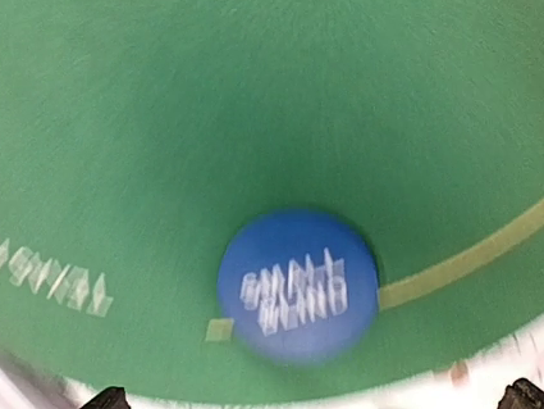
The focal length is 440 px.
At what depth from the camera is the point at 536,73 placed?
0.349ft

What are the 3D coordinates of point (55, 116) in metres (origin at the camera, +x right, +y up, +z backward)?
(-0.072, 0.028, -0.130)

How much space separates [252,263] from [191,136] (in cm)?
4.1

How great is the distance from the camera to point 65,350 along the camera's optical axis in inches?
6.04

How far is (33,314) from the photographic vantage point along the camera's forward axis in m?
0.152

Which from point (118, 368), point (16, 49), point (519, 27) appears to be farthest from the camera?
point (118, 368)

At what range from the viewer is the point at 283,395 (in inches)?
5.69

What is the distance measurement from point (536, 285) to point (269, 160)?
0.095 m

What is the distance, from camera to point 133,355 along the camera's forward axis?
5.85 inches

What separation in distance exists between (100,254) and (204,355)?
0.049 metres

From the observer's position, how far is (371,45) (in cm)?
11.2

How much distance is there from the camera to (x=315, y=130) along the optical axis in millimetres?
120

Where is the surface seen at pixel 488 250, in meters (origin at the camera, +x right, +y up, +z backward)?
(0.066, -0.015, -0.122)

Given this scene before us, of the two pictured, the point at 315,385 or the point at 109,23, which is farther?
the point at 315,385

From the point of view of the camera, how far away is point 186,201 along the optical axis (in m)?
0.131

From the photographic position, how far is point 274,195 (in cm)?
12.6

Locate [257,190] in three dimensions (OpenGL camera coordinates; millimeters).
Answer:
(-4, 4, -127)

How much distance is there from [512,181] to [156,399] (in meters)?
0.147

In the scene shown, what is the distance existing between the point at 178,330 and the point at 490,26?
0.450 ft

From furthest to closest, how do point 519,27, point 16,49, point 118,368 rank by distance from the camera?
point 118,368 > point 16,49 > point 519,27

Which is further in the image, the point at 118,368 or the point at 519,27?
the point at 118,368

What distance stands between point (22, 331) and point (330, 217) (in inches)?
5.23

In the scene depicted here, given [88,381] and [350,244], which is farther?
[88,381]
